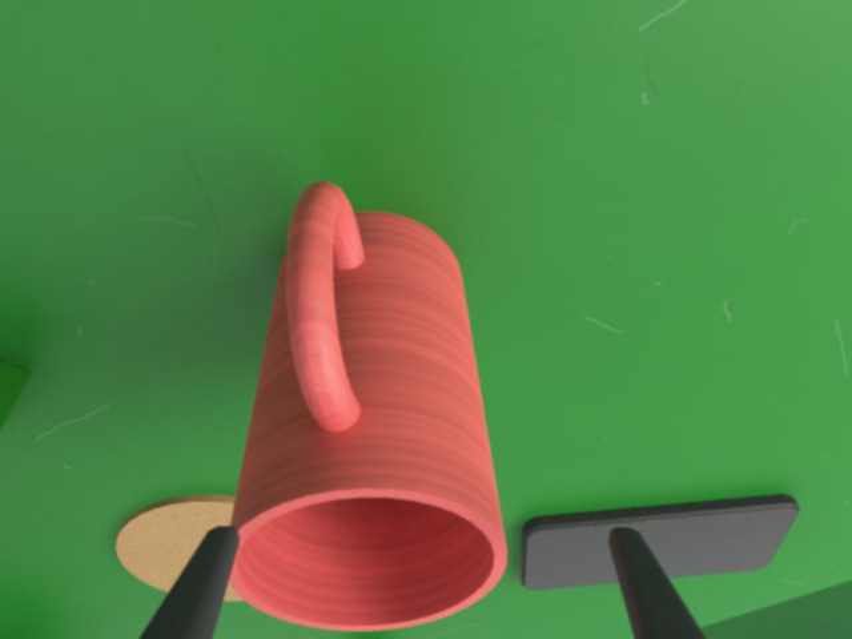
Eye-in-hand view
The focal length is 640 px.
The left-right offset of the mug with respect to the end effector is 0.5 in left.
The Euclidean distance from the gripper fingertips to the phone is 10.2 in.
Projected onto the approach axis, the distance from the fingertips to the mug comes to 0.7 in.
